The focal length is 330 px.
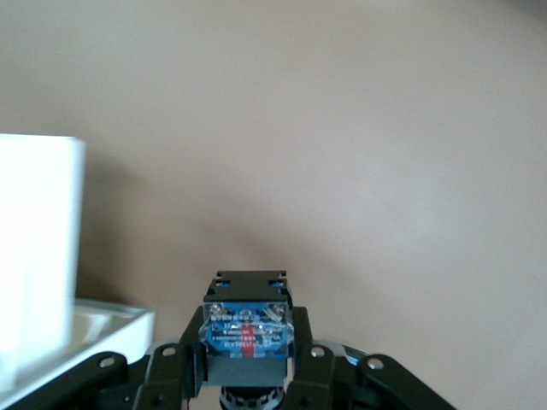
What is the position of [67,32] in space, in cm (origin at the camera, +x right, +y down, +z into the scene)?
(-29.6, -24.6, 46.5)

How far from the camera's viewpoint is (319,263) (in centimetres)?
41.8

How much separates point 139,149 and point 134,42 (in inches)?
5.77

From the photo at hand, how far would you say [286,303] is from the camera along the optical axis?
0.129m

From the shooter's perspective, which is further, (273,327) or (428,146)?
(428,146)

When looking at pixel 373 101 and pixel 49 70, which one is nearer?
pixel 373 101

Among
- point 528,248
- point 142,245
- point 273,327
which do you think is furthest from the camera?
point 142,245

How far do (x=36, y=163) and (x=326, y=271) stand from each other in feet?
1.095

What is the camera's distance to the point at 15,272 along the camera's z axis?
0.311m

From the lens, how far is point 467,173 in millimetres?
388

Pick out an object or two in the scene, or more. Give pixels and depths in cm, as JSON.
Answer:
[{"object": "red button", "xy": [248, 332], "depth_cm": 12.8}]

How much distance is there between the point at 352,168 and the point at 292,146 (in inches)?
3.13

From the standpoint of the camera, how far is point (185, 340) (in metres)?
0.127

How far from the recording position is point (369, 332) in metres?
0.410

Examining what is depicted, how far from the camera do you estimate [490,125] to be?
1.255 feet

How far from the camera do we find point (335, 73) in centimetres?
40.9

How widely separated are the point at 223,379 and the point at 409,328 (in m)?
0.338

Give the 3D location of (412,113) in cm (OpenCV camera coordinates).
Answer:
(16.4, -11.2, 39.6)
